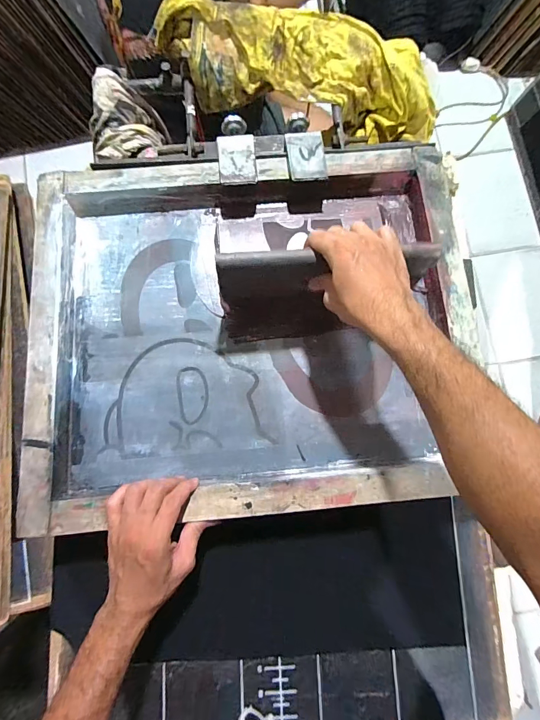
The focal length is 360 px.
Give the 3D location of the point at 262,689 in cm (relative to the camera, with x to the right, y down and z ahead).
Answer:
(-1.0, 42.7, 48.9)

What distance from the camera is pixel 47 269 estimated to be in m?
0.475

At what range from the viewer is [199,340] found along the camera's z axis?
0.499 meters

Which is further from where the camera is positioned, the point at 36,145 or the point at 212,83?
the point at 36,145

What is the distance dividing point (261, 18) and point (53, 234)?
0.446 m

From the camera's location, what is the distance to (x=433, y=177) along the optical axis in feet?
1.682

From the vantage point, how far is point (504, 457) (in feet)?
0.925

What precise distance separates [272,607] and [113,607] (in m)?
0.226

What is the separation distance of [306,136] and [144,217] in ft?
0.873

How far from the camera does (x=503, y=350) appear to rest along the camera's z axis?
1.331 metres

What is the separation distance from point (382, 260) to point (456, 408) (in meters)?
0.149

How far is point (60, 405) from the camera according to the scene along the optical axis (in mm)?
451

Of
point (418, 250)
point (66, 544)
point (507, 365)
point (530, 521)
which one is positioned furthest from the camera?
point (507, 365)

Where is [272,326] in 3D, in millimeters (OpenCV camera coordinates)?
(4, -48, 496)

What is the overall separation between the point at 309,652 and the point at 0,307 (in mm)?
748

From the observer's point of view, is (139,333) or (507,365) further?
(507,365)

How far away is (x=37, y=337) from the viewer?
459 millimetres

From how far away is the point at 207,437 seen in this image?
0.481 metres

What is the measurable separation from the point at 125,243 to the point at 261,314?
0.231 m

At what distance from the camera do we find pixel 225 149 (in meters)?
0.500

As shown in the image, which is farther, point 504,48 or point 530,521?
point 504,48

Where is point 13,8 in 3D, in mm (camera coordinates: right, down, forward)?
(-694, -953, 927)

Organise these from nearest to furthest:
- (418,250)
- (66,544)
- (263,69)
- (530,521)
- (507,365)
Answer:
1. (530,521)
2. (418,250)
3. (66,544)
4. (263,69)
5. (507,365)
